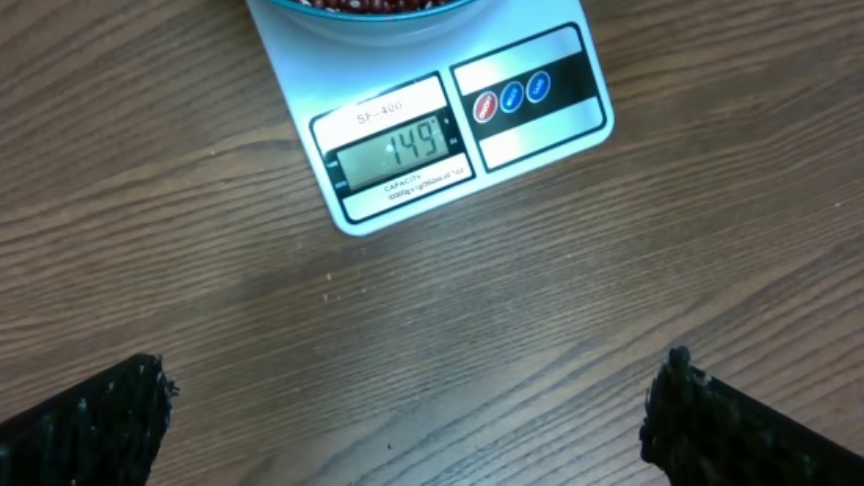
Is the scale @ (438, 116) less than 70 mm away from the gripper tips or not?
No.

